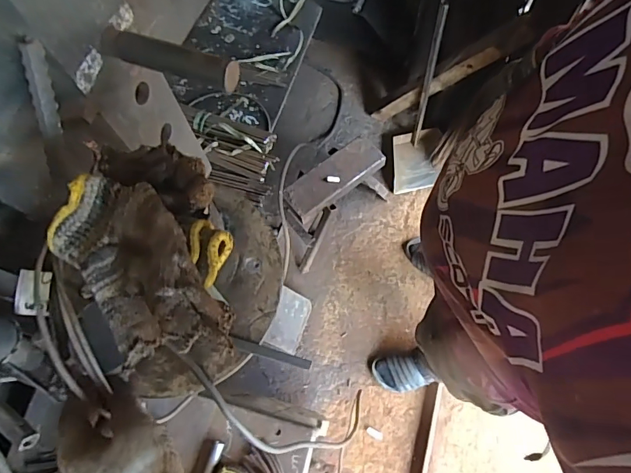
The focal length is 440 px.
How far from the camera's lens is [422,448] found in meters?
1.194

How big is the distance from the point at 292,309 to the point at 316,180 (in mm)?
351

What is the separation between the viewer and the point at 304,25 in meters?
1.193

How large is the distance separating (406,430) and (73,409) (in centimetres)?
98.4

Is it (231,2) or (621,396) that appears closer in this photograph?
(621,396)

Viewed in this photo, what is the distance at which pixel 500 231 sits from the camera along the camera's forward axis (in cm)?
29.7

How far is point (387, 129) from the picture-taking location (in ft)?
4.985

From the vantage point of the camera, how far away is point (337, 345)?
1287mm

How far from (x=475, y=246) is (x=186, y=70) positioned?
37.1cm

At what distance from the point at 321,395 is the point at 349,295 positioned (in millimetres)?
297

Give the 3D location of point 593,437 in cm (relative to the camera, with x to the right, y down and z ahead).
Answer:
(11.1, 8.0, 17.4)

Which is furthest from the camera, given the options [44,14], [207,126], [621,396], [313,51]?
[313,51]

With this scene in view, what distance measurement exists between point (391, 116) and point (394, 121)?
0.205 ft

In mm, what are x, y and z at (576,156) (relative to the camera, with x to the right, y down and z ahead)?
(147, -45, 243)

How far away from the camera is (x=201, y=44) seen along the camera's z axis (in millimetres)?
1145

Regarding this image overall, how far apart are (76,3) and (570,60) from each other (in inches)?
18.38

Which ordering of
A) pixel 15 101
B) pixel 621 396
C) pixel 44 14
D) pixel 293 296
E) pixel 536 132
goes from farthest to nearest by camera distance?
pixel 293 296 → pixel 15 101 → pixel 44 14 → pixel 536 132 → pixel 621 396

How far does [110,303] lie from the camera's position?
37.8 centimetres

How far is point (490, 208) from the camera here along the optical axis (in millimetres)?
306

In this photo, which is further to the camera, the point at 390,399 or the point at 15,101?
the point at 390,399

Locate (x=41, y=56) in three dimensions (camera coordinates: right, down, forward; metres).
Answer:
(-0.265, -0.175, 0.434)

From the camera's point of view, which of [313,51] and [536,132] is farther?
[313,51]

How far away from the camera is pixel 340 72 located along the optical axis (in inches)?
62.23
